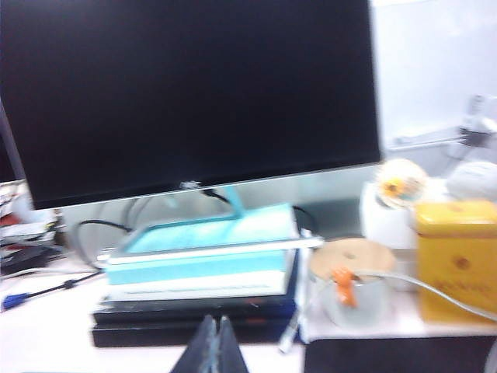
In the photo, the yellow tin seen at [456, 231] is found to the right of the gripper.
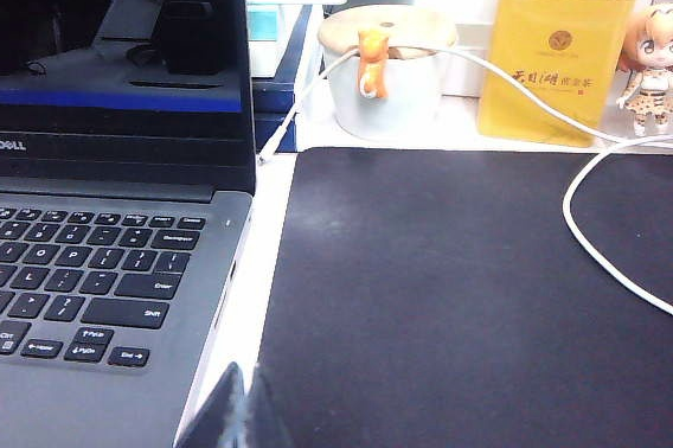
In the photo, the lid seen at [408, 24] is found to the right of the gripper.
